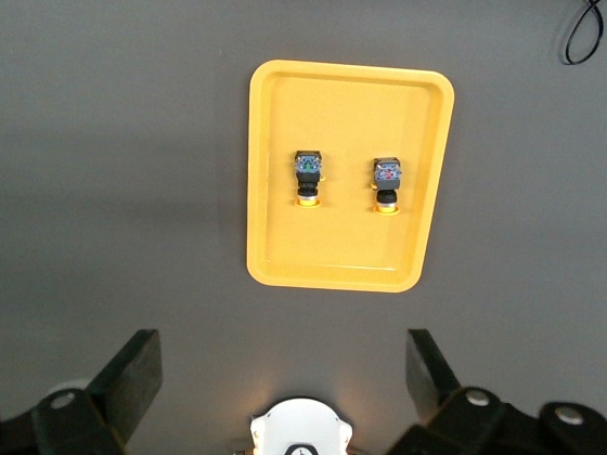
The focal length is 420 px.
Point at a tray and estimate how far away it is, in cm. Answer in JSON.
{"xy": [333, 255], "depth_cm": 65.7}
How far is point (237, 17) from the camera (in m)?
0.54
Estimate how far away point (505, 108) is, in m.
0.57
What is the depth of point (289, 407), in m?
0.75
